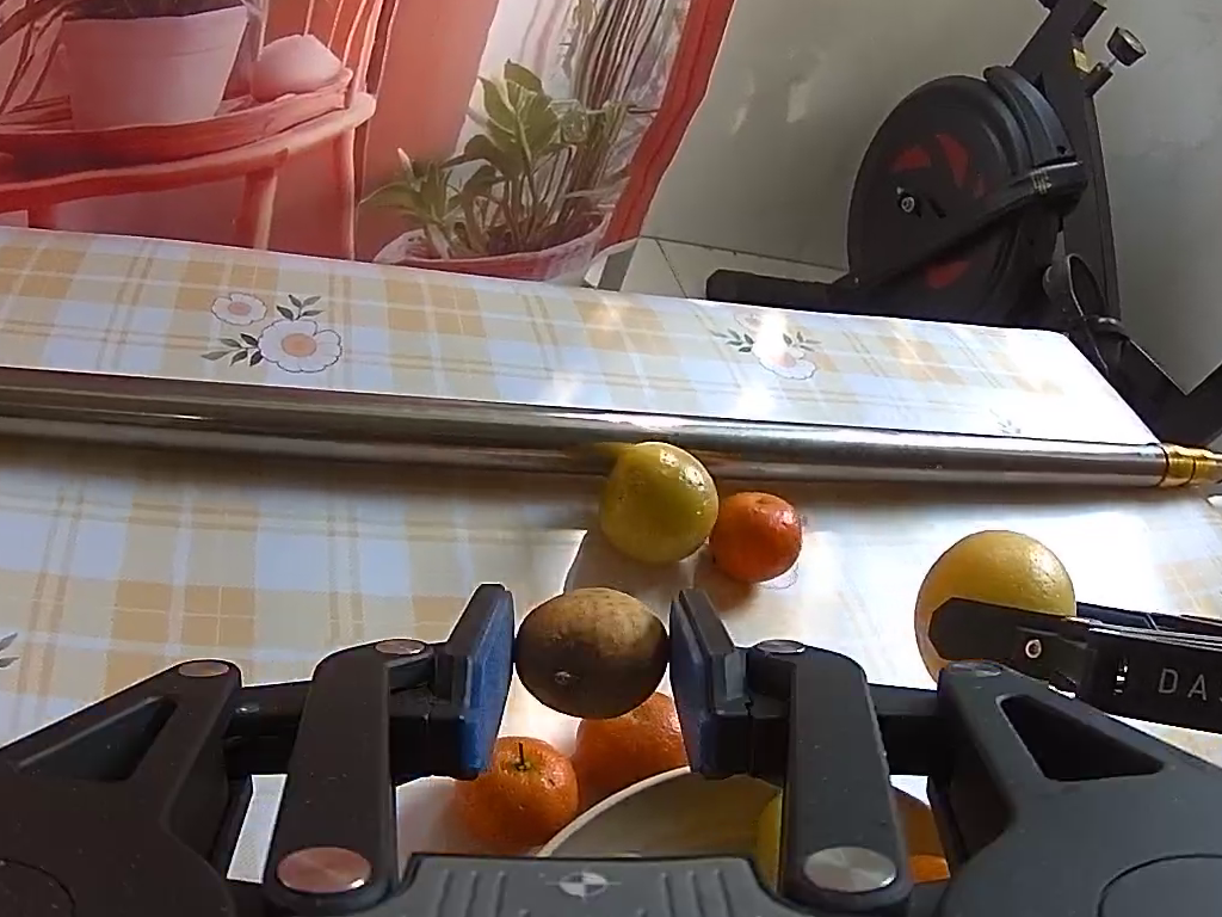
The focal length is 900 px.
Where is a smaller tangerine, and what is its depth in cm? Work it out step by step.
Position in the image: (758, 528)
Edges: (742, 581), (771, 494)
Size in the image = sqrt((771 - 742)**2 + (581 - 494)**2) = 92 px
Physical size ~ 3.7 cm
Depth = focal length * physical size / size in the image = 900 * 3.7 / 92 = 36.2 cm
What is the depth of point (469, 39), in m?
0.747
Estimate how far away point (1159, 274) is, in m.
1.194
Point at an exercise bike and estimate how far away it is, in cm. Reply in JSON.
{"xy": [976, 210], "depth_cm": 118.2}
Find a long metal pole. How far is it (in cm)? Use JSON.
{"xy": [394, 436], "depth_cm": 33.7}
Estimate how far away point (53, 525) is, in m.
0.277
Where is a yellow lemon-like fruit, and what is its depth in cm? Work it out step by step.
Position in the image: (659, 496)
Edges: (632, 558), (685, 451)
Size in the image = sqrt((685 - 632)**2 + (558 - 451)**2) = 119 px
Physical size ~ 4.5 cm
Depth = focal length * physical size / size in the image = 900 * 4.5 / 119 = 34.0 cm
